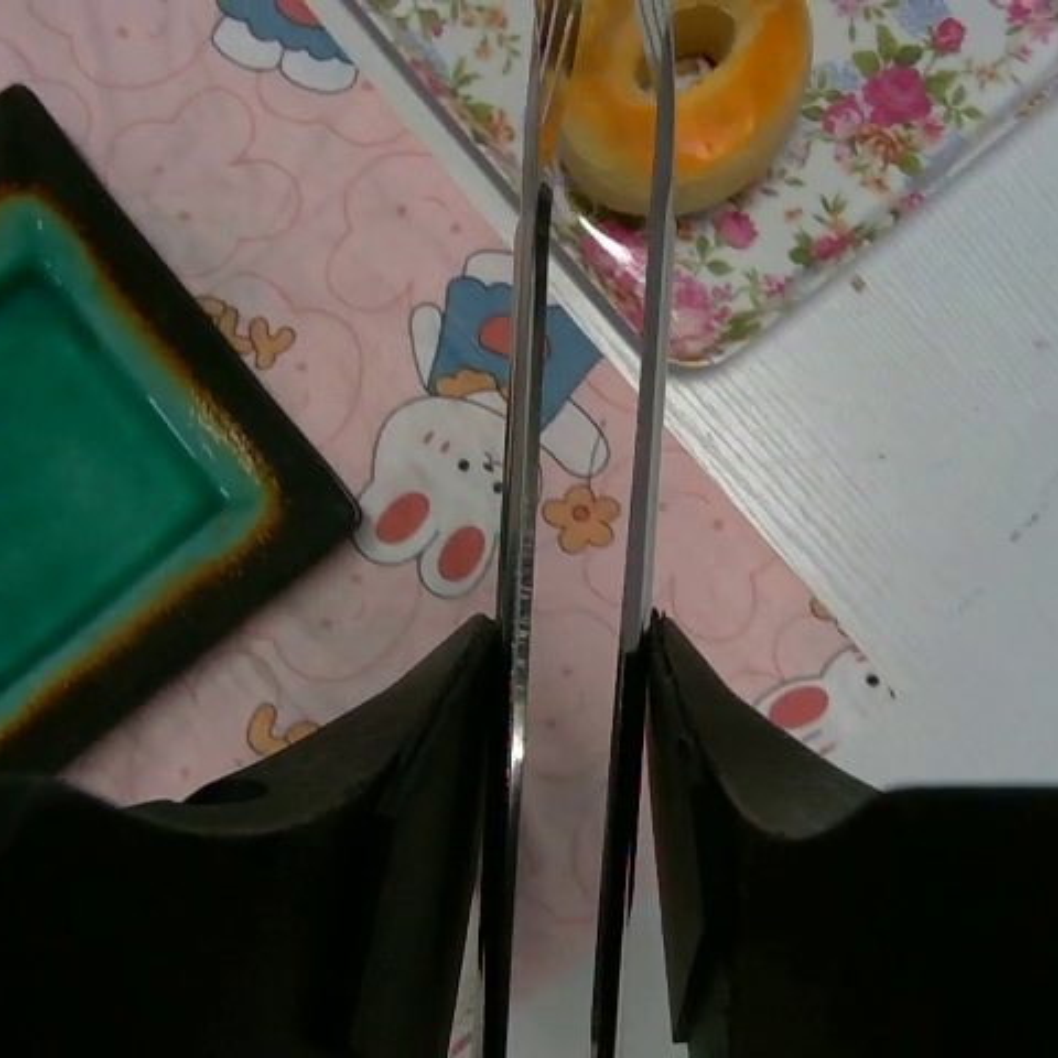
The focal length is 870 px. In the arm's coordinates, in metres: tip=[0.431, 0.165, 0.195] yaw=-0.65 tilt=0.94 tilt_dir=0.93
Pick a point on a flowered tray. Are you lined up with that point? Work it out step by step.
Flowered tray: at (873, 166)
Where the gripper would land if it went straight down: (593, 610)
Gap right in the picture: about 0.104 m
Gap up in the picture: about 0.168 m
Picture right, in the arm's axes = (cos(yaw), sin(yaw)) = (cos(-0.65), sin(-0.65)) = (0.796, -0.605)
Picture up, in the arm's axes = (-sin(yaw), cos(yaw)) = (0.605, 0.796)
Move = gap right * picture right + gap up * picture up = 0.104 * (0.796, -0.605) + 0.168 * (0.605, 0.796) = (0.184, 0.071) m
Goal = tip + move = (0.431, 0.165) + (0.184, 0.071) = (0.615, 0.236) m
Distance to move = sqrt(0.184^2 + 0.071^2) = 0.197 m
Lined up (within 0.02 m)? 0.197 >= 0.02, so no
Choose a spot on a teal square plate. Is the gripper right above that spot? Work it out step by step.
Teal square plate: at (36, 441)
Where the gripper would land if it went straight down: (593, 610)
Gap right in the picture: about -0.211 m
Gap up in the picture: about 0.062 m
Picture right, in the arm's axes = (cos(yaw), sin(yaw)) = (cos(-0.65), sin(-0.65)) = (0.796, -0.605)
Picture up, in the arm's axes = (-sin(yaw), cos(yaw)) = (0.605, 0.796)
Move = gap right * picture right + gap up * picture up = -0.211 * (0.796, -0.605) + 0.062 * (0.605, 0.796) = (-0.130, 0.177) m
Goal = tip + move = (0.431, 0.165) + (-0.130, 0.177) = (0.301, 0.342) m
Distance to move = sqrt((-0.130)^2 + 0.177^2) = 0.220 m
Lined up (within 0.02 m)? 0.220 >= 0.02, so no
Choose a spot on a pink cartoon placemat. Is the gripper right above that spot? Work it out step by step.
Pink cartoon placemat: at (457, 245)
Where the gripper would land if it went straight down: (593, 610)
Gap right in the picture: about -0.053 m
Gap up in the picture: about 0.138 m
Picture right, in the arm's axes = (cos(yaw), sin(yaw)) = (cos(-0.65), sin(-0.65)) = (0.796, -0.605)
Picture up, in the arm's axes = (-sin(yaw), cos(yaw)) = (0.605, 0.796)
Move = gap right * picture right + gap up * picture up = -0.053 * (0.796, -0.605) + 0.138 * (0.605, 0.796) = (0.041, 0.142) m
Goal = tip + move = (0.431, 0.165) + (0.041, 0.142) = (0.472, 0.307) m
Distance to move = sqrt(0.041^2 + 0.142^2) = 0.148 m
Lined up (within 0.02 m)? 0.148 >= 0.02, so no
